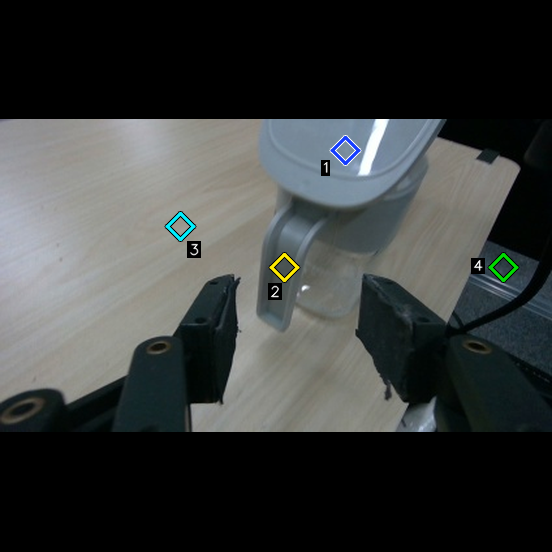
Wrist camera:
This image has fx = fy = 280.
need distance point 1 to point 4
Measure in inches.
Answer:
Approx. 50.1 inches.
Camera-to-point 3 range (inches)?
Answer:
Approx. 10.6 inches.
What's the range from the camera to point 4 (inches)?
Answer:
Approx. 42.5 inches.
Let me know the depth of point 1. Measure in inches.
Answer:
Approx. 5.0 inches.
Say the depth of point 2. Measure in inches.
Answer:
Approx. 5.8 inches.
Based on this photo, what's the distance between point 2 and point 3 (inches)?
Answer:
Approx. 6.3 inches.
